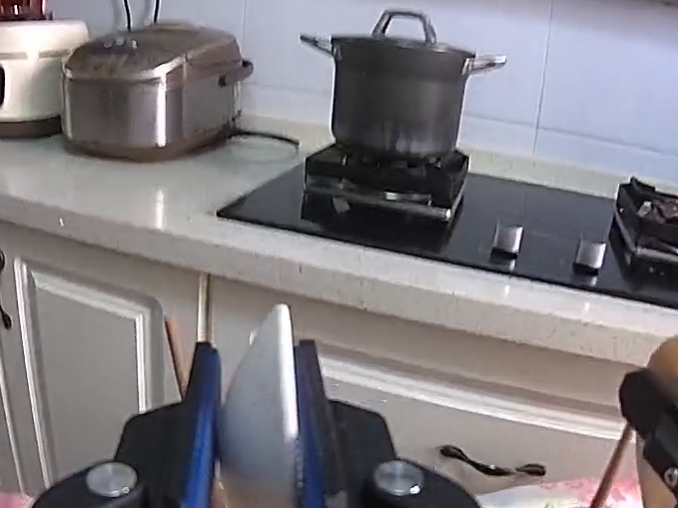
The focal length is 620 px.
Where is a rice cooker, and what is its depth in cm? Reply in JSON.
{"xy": [148, 94], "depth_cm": 94.6}
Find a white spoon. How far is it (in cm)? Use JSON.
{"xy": [265, 433], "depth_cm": 10.4}
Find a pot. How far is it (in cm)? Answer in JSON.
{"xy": [399, 94], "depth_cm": 78.5}
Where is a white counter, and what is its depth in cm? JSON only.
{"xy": [78, 194], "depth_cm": 81.6}
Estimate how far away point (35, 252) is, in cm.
83.4
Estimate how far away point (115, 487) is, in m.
0.075
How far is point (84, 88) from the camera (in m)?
0.966
